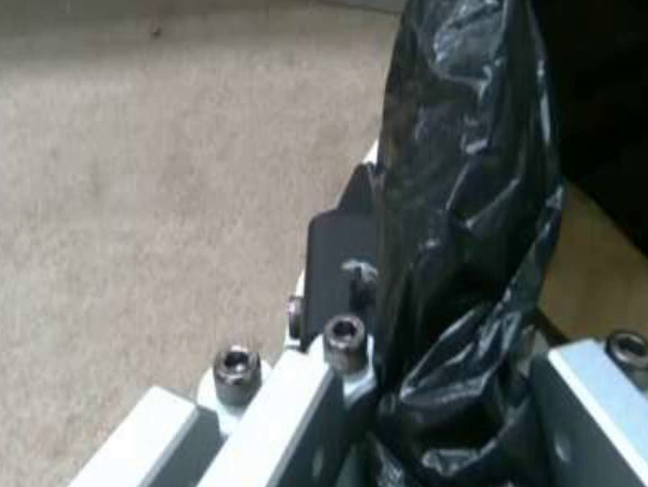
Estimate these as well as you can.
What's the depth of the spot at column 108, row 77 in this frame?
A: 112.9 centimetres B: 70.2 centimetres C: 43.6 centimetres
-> B: 70.2 centimetres
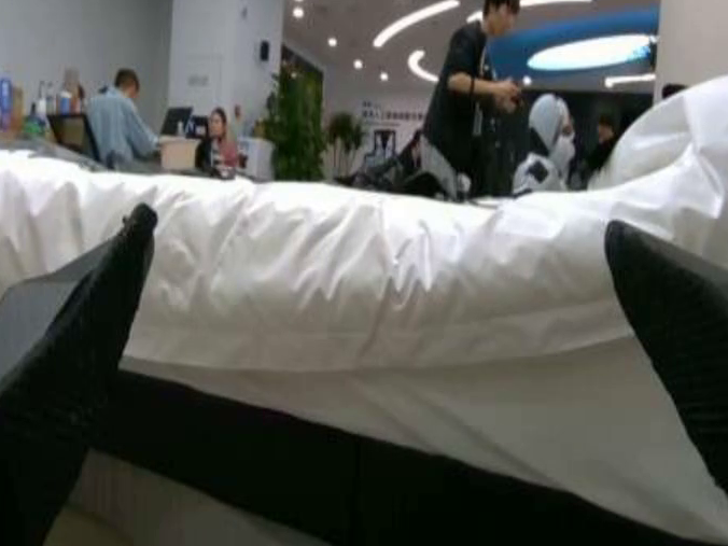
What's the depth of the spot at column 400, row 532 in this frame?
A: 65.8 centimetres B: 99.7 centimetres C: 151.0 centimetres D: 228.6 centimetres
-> A: 65.8 centimetres
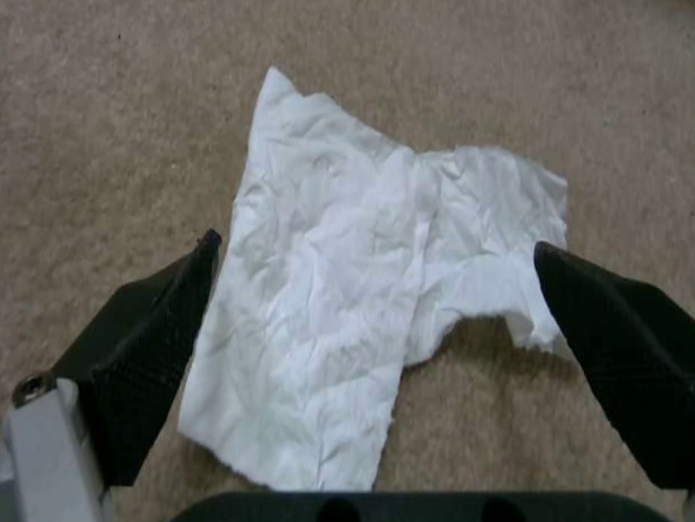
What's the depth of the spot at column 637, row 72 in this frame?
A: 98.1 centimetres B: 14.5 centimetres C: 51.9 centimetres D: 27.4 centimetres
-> D: 27.4 centimetres
